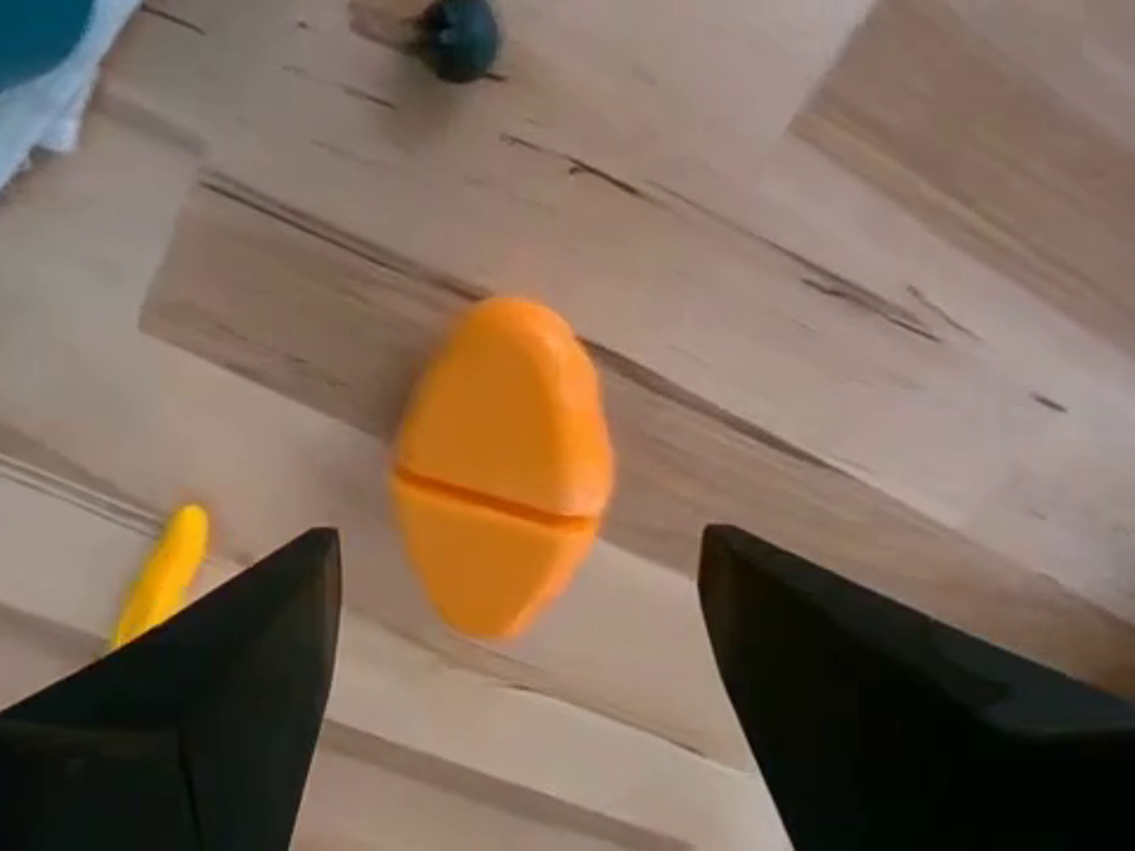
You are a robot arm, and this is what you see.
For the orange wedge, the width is 0.04 metres.
